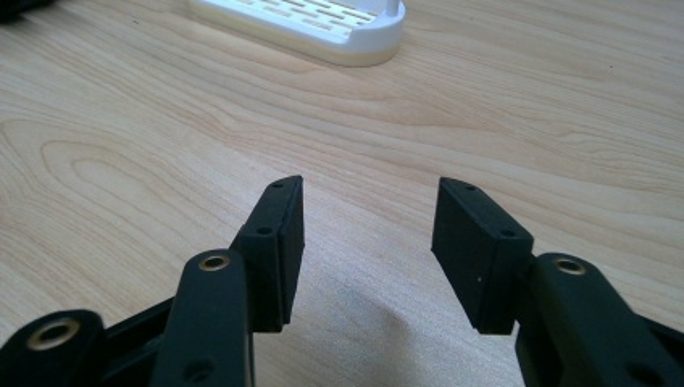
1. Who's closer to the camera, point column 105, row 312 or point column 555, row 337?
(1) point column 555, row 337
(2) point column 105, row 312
1
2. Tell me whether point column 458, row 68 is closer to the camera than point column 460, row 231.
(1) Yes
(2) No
2
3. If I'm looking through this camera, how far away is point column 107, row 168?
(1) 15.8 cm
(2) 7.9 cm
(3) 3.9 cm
1
